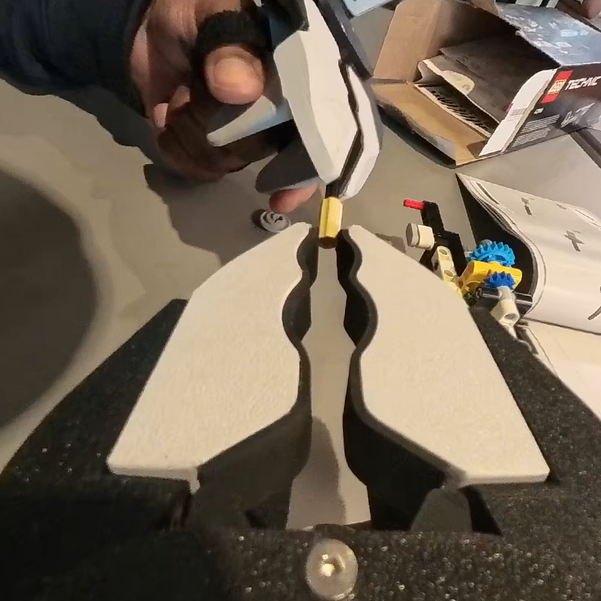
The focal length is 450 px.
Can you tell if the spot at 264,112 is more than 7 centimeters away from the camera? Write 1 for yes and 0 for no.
1
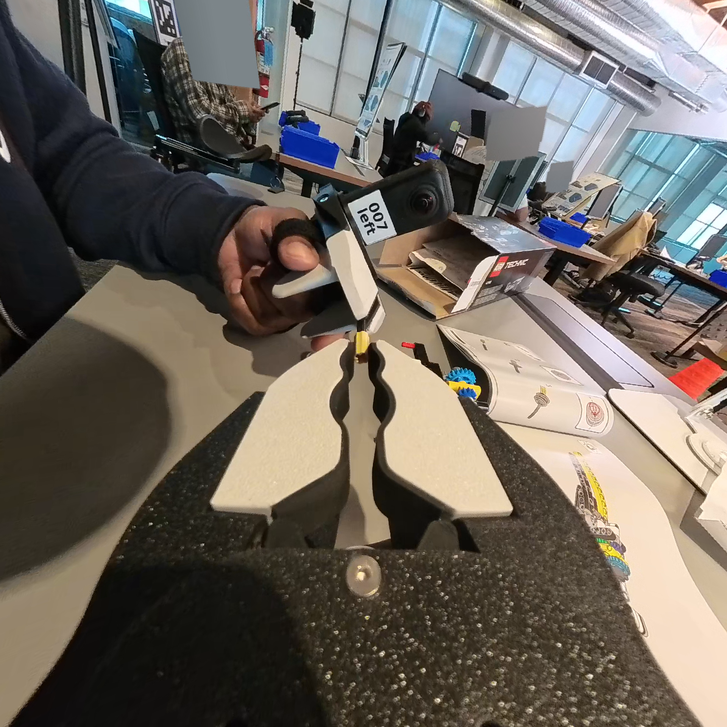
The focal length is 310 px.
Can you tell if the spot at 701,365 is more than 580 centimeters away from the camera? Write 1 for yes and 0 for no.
0
